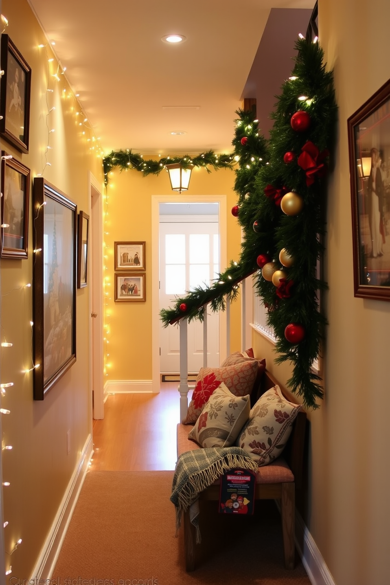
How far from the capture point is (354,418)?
1.76 metres

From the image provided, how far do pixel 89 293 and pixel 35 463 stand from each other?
2.06 m

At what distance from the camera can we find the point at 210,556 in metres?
2.60

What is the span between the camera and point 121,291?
6.09 metres

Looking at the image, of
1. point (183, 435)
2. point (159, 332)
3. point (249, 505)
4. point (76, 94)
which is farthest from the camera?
point (159, 332)

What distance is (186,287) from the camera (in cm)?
716

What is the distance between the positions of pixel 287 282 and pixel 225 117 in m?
2.77

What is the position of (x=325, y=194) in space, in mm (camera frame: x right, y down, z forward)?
(505, -380, 2084)

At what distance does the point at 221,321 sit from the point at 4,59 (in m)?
4.54

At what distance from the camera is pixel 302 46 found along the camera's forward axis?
1978 millimetres

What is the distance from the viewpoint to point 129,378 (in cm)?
616

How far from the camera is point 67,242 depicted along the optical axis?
3.13m

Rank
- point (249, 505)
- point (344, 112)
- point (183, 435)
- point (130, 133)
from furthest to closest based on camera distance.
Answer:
point (130, 133)
point (183, 435)
point (249, 505)
point (344, 112)

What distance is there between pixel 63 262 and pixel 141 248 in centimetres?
309

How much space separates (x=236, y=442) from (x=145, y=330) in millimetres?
3531

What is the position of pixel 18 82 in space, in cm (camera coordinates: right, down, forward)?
(-68, -82, 209)

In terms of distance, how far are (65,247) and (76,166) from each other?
87 cm

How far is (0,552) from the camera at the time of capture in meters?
1.57

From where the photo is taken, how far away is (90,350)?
4.28 metres

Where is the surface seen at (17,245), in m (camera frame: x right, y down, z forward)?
(-0.69, -0.18, 2.08)

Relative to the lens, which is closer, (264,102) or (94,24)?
(94,24)

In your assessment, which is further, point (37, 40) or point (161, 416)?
point (161, 416)

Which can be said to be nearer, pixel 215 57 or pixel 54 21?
pixel 54 21
